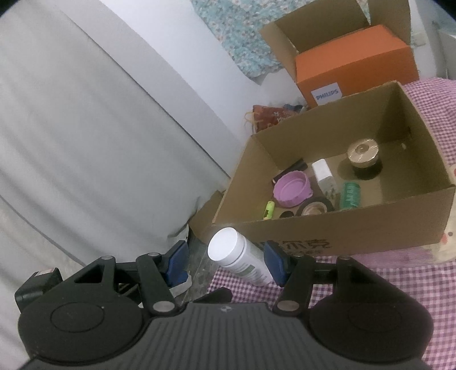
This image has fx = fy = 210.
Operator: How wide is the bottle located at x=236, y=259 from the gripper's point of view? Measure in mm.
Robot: roughly 49 mm
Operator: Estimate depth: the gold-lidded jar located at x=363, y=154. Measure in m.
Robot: roughly 0.272 m
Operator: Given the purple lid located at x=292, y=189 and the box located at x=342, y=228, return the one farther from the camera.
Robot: the purple lid
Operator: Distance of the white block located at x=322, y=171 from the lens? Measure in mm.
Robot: roughly 313 mm
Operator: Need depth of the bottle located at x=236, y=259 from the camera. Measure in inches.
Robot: roughly 10.3 in
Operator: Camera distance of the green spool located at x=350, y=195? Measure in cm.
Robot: roughly 26.4 cm
